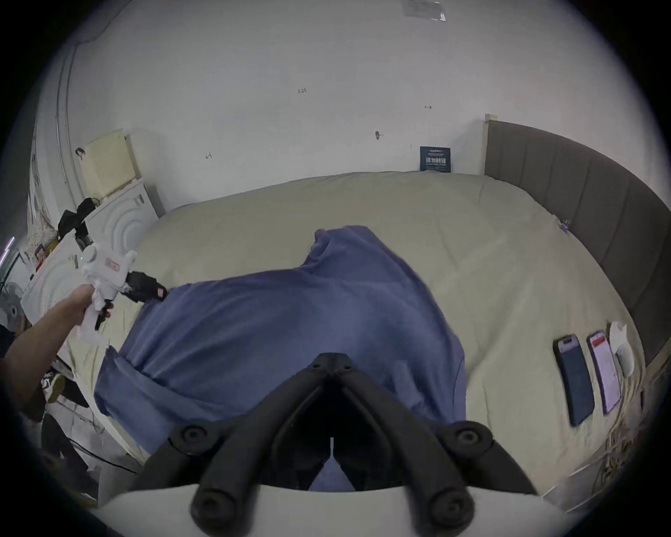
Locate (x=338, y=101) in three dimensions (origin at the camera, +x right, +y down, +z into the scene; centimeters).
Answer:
(1.5, -80.3, 73.2)

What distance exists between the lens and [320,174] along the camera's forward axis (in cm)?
98.3

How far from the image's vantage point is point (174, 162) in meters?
0.921

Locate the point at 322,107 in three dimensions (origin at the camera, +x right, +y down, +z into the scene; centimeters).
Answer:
(-6.5, -78.4, 75.6)

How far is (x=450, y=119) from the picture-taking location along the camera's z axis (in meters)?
0.708

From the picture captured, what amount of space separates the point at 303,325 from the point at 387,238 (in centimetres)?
26.7

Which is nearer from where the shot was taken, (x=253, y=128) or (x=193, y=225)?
(x=193, y=225)

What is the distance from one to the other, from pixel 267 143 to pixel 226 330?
101.5cm

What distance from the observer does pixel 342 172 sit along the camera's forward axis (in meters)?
0.967

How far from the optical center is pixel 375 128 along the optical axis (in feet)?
2.648

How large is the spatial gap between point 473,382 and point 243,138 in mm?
1280

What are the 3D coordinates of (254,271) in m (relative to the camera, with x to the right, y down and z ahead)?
(-0.164, 0.004, 0.384)

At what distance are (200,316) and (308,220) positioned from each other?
14.75 inches

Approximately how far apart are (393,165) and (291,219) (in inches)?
27.25

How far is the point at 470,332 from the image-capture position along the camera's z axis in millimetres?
225

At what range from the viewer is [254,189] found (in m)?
0.975

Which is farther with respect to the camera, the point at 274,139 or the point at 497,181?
the point at 274,139

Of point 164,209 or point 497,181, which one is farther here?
point 164,209

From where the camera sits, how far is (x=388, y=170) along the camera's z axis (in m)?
0.939

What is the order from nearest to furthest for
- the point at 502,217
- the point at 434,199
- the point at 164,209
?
1. the point at 502,217
2. the point at 434,199
3. the point at 164,209

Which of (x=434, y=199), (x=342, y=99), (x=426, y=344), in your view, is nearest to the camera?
(x=426, y=344)

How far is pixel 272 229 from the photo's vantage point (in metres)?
0.518

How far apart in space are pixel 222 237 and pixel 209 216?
1.043 ft
